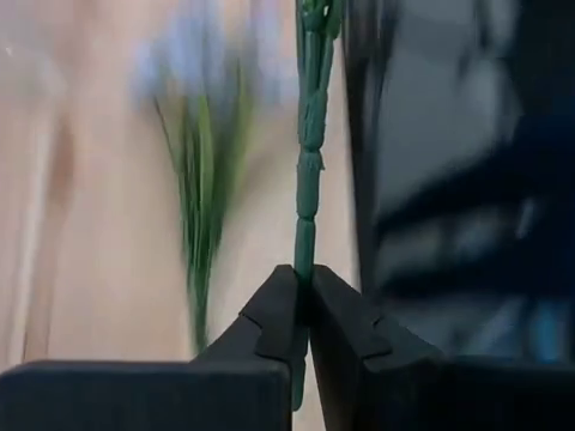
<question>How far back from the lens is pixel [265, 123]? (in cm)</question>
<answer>33.3 centimeters</answer>
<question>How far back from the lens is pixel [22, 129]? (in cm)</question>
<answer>24.2 centimeters</answer>
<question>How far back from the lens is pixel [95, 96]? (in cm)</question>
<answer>27.0 centimeters</answer>
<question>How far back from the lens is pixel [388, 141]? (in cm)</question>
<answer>38.1 centimeters</answer>
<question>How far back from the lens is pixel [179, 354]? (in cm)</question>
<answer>25.6 centimeters</answer>
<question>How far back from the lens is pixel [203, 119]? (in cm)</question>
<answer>30.7 centimeters</answer>
